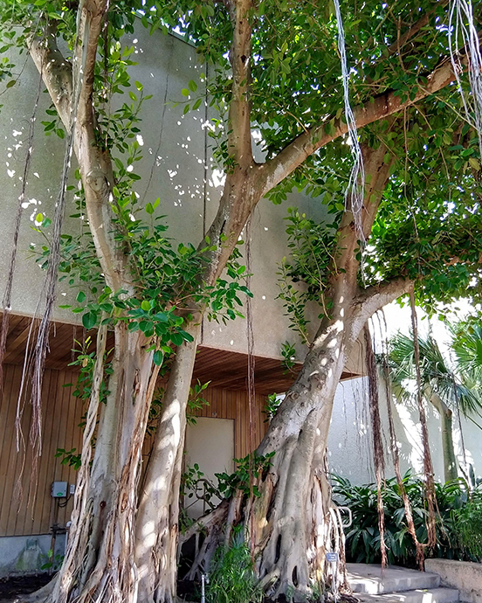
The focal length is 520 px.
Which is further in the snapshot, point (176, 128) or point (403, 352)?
point (403, 352)

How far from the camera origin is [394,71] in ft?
13.6

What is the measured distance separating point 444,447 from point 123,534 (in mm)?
7547

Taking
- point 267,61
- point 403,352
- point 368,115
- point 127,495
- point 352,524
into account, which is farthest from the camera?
point 403,352

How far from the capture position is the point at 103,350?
3.85 m

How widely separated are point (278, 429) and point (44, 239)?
2.76 m

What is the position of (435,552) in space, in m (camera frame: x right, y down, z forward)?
(2.32, 3.00, 6.16)

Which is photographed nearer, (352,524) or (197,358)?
(197,358)

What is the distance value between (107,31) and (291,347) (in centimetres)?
355

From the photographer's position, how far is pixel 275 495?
15.4ft

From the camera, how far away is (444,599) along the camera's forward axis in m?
5.39

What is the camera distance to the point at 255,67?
195 inches

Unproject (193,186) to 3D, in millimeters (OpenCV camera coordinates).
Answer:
(-518, -1246, 5644)

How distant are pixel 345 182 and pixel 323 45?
5.00ft

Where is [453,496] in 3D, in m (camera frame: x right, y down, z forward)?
(2.67, 2.45, 6.50)

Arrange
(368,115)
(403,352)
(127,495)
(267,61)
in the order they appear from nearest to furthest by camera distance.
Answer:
(127,495) → (368,115) → (267,61) → (403,352)

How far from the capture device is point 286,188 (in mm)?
5722

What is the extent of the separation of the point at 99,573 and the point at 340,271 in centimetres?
366

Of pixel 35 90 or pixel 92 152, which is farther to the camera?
pixel 35 90

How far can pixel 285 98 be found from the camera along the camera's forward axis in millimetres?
5163

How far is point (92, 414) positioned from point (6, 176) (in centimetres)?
222

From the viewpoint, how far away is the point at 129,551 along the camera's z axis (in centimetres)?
346

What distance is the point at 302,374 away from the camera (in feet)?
17.0
